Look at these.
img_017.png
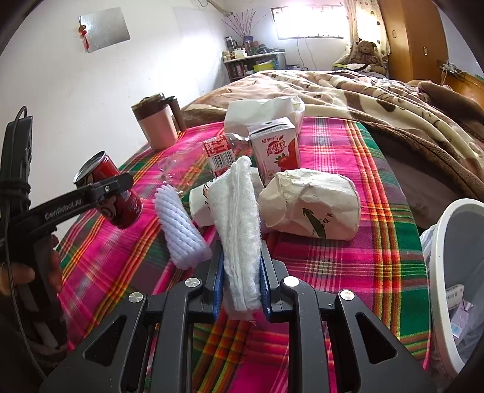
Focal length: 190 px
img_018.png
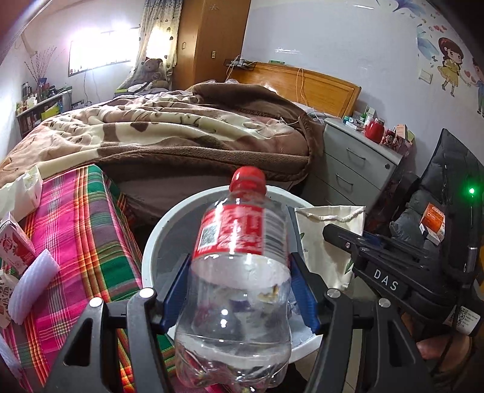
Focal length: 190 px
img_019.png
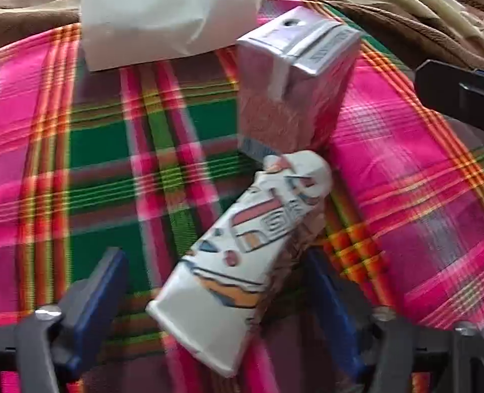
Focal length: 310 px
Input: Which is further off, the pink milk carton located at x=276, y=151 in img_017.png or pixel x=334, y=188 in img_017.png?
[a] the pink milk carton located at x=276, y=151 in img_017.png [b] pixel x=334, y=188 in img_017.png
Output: a
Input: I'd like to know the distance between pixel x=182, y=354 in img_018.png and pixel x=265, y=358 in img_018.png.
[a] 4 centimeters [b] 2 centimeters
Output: a
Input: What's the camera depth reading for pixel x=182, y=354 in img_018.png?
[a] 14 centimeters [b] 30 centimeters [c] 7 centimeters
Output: c
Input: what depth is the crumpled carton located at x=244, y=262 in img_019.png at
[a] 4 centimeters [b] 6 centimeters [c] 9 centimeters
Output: c
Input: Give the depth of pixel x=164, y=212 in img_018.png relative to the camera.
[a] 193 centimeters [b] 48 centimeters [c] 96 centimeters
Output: b
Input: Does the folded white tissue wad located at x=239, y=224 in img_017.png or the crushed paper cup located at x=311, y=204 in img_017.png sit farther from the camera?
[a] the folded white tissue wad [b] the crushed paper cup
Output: b
